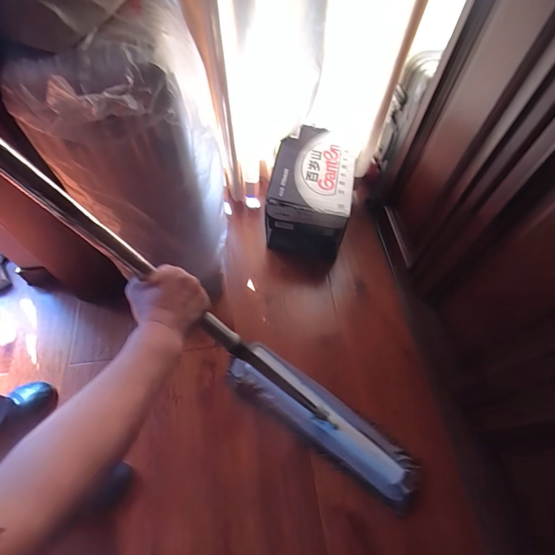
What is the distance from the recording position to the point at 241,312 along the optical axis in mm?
1143

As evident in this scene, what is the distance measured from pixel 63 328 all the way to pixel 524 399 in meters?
1.234

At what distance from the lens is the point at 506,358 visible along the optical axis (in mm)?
766

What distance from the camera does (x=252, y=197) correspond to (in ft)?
4.412

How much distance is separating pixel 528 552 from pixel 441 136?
1.017 m

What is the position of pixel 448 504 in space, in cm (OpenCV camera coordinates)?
(39.8, 53.0, 80.4)

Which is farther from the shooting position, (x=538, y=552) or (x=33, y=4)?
(x=538, y=552)

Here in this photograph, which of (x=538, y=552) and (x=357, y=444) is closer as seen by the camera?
(x=538, y=552)

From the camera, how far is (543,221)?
2.016 feet

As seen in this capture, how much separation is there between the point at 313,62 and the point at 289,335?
0.817 m

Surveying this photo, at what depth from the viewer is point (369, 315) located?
1133 millimetres

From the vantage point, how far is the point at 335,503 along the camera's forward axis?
87.5cm

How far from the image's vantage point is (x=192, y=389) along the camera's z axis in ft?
3.310

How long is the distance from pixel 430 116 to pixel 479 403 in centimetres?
79.1

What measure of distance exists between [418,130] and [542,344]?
27.58 inches

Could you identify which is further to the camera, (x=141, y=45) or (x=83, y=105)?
(x=141, y=45)

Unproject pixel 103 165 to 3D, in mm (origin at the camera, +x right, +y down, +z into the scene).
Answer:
(-320, -206, 632)

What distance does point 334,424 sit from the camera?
0.941 metres

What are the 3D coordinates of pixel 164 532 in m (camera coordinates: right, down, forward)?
(-0.273, 0.614, 0.832)

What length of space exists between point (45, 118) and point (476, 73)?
36.48 inches

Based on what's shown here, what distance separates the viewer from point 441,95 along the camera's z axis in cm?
94.1

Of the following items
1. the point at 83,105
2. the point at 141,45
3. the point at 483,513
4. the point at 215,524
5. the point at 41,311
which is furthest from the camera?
the point at 41,311

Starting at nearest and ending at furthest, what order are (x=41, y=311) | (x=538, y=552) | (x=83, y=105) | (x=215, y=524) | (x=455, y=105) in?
(x=83, y=105) < (x=538, y=552) < (x=215, y=524) < (x=455, y=105) < (x=41, y=311)
